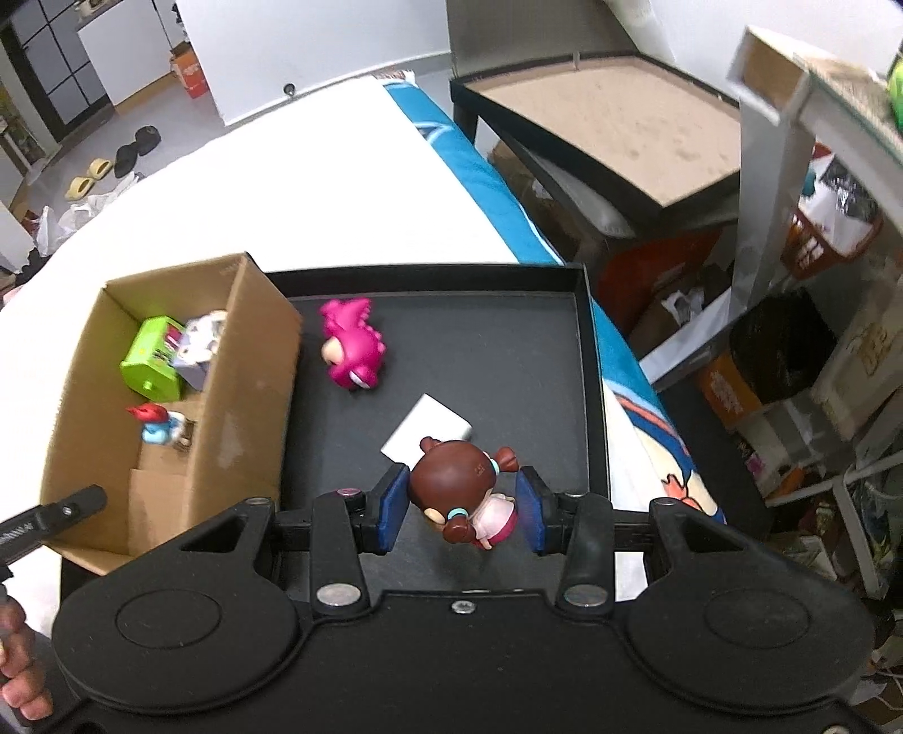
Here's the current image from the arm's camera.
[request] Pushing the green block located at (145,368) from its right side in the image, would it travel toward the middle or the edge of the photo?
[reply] The edge
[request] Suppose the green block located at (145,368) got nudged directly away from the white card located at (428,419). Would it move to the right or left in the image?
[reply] Left
